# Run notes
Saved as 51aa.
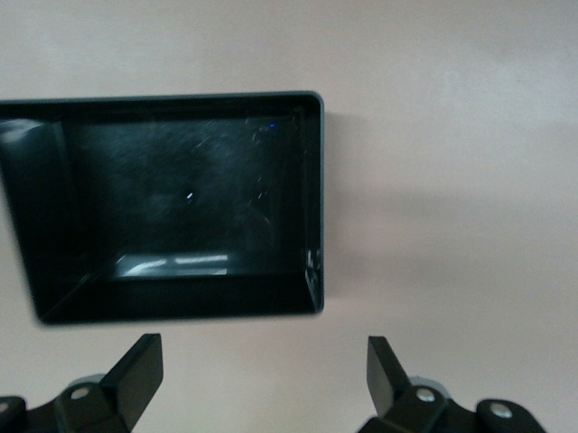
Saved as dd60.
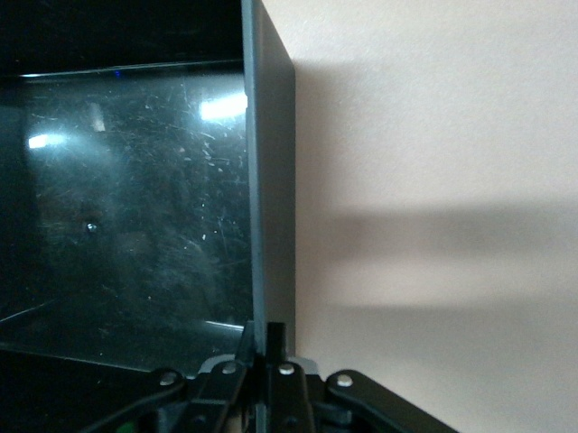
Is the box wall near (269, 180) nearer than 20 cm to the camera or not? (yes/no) yes
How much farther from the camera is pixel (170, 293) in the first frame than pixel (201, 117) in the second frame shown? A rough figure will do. 23 cm
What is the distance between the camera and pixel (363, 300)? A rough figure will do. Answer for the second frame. 22 cm
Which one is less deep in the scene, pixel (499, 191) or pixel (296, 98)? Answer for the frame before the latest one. pixel (296, 98)
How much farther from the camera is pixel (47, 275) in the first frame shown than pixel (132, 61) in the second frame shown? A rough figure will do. 20 cm
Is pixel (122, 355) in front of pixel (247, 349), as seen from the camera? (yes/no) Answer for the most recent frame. no
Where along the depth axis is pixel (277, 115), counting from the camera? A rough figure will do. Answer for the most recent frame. 15 cm
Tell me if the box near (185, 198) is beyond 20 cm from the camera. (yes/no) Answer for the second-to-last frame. yes
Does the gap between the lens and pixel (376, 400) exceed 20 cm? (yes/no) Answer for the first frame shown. no
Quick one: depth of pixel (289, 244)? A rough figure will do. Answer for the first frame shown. 48 cm
